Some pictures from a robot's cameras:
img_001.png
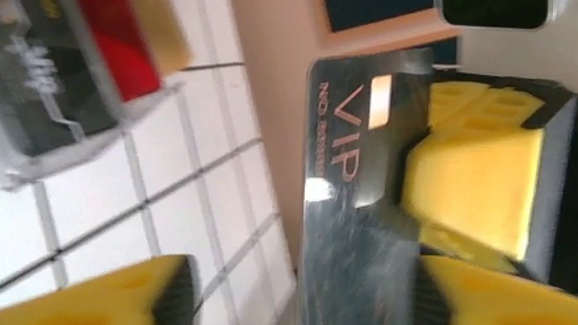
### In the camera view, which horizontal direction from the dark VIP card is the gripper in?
Right.

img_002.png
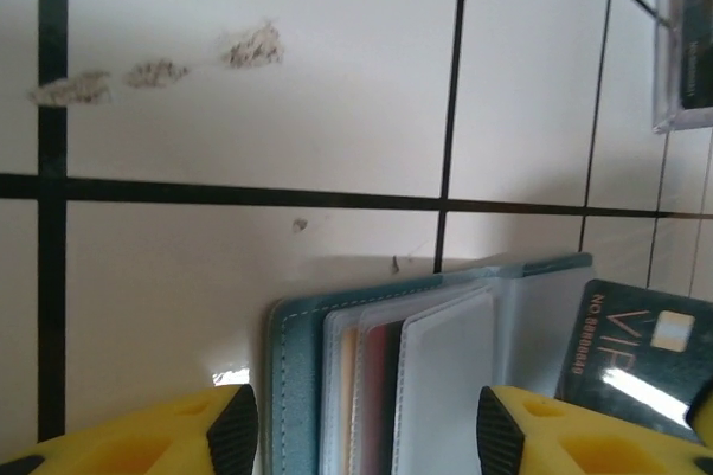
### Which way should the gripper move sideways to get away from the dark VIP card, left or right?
Left.

